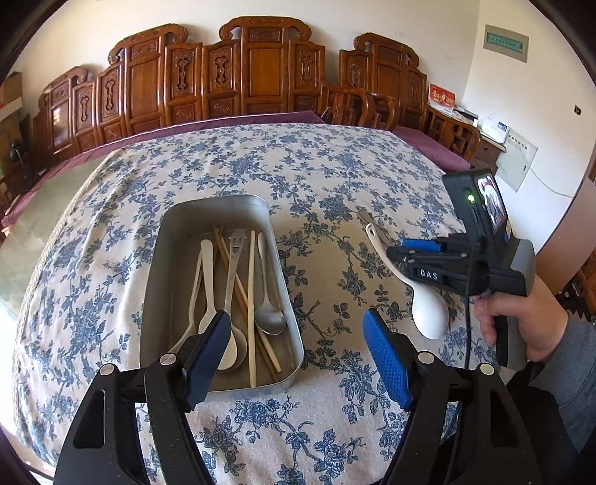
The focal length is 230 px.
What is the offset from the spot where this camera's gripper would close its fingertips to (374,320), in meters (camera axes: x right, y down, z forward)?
(0.038, -0.002, -0.025)

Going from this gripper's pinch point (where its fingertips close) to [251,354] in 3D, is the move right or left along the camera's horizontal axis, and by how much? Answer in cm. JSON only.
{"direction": "left", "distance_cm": 3.8}

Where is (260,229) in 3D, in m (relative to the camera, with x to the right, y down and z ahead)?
(-0.047, -0.031, 0.284)

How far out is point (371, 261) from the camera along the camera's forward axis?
278 millimetres

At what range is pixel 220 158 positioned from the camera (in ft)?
1.434

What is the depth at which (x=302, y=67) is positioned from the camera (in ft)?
3.240

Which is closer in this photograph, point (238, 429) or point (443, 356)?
point (238, 429)

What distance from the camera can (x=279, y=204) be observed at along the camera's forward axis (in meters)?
0.339

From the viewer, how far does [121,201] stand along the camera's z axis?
0.322 meters

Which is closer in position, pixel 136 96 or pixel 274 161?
pixel 274 161

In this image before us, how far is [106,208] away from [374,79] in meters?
1.537

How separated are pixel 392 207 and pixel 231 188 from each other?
27.5 cm

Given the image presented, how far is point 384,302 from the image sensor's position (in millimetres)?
238

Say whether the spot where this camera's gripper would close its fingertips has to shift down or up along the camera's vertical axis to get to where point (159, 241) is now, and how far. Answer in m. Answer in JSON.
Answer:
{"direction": "up", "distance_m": 0.048}

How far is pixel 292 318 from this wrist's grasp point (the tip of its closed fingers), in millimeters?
40

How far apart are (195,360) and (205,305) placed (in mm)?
146

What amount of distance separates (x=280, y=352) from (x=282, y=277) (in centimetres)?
6.9

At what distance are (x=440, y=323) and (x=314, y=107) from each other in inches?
52.23

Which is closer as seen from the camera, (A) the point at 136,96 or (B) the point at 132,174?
(B) the point at 132,174

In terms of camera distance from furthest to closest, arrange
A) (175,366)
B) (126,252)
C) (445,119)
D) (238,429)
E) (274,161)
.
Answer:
1. (445,119)
2. (274,161)
3. (126,252)
4. (238,429)
5. (175,366)

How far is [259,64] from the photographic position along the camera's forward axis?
3.044ft

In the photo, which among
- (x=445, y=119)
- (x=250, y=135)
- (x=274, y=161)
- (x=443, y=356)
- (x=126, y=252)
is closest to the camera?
(x=443, y=356)

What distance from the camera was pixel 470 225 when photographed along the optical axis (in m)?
0.147

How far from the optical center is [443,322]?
0.204 meters

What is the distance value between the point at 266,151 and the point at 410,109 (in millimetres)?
1386

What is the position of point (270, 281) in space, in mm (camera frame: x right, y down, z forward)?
(-29, 29, 243)

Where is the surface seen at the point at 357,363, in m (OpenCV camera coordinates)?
(0.055, 0.101, 0.191)
